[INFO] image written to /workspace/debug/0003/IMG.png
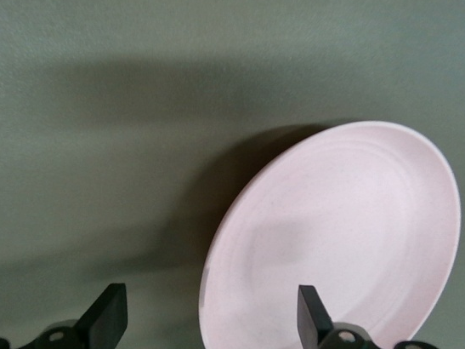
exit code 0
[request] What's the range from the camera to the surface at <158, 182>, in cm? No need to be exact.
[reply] 18
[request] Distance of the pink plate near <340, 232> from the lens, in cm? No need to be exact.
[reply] 23
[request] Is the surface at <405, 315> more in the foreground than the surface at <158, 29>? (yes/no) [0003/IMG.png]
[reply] No
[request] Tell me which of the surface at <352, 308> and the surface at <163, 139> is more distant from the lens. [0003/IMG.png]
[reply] surface at <352, 308>
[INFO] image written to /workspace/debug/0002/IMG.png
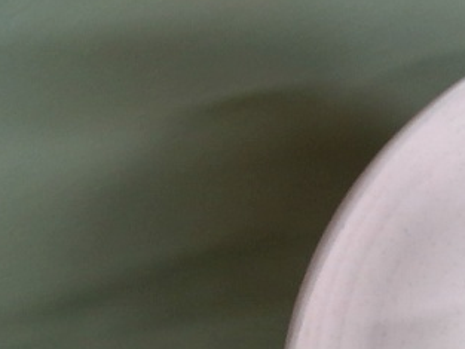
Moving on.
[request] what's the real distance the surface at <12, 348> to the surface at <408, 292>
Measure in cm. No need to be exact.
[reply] 15
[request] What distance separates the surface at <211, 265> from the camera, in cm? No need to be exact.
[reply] 23
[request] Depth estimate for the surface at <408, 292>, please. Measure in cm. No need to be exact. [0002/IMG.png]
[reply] 16
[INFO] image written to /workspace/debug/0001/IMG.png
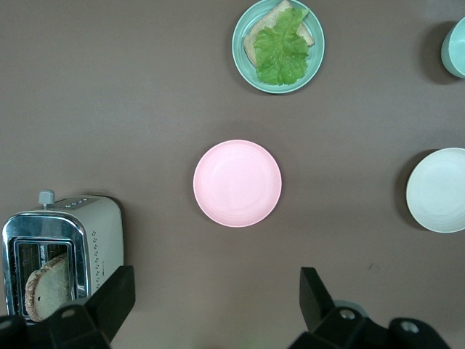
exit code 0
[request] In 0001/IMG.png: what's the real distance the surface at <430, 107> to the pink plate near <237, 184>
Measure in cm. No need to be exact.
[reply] 47
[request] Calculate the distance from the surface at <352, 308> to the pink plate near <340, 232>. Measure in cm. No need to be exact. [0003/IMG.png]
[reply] 7
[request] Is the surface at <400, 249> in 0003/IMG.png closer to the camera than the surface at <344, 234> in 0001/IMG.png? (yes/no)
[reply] Yes
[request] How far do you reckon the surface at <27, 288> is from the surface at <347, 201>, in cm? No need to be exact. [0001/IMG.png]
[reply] 65
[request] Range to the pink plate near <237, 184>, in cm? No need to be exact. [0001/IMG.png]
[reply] 65
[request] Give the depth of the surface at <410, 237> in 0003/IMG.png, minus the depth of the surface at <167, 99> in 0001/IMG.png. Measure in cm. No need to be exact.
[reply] -38
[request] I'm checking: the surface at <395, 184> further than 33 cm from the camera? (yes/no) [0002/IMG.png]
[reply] No
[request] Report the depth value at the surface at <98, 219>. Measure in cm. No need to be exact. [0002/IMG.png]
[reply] 22
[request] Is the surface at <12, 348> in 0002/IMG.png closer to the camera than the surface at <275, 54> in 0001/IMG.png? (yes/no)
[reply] Yes
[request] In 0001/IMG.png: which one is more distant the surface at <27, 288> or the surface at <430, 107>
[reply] surface at <430, 107>
